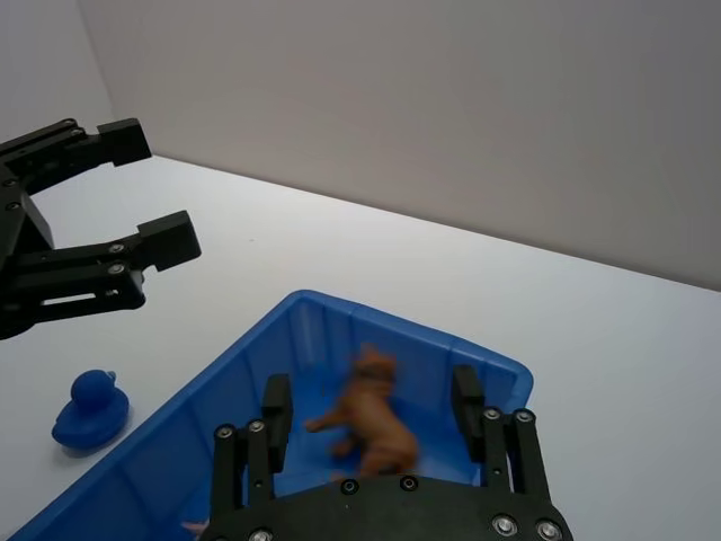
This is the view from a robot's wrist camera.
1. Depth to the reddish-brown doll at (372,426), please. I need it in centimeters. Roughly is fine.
The reddish-brown doll at (372,426) sits about 28 centimeters away.
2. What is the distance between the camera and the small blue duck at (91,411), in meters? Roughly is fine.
It's 0.31 meters away.
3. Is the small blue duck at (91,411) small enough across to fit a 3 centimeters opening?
nope
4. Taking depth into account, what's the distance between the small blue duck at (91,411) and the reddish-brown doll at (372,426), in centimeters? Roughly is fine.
The distance is about 20 centimeters.
